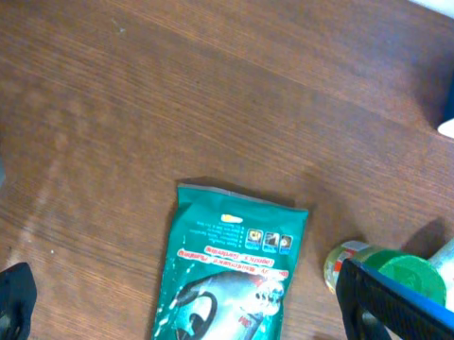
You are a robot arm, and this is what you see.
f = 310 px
Question: Which edge of the image, right or left, should be trimmed inward to remove the green packet near (236, 232) while keeping the green-lidded jar near (398, 264)?
Answer: left

Question: If a sheet slid horizontally across the camera's lens and covered the green-lidded jar near (398, 264) before the green packet near (236, 232), which side did it come in from, left or right?
Answer: right

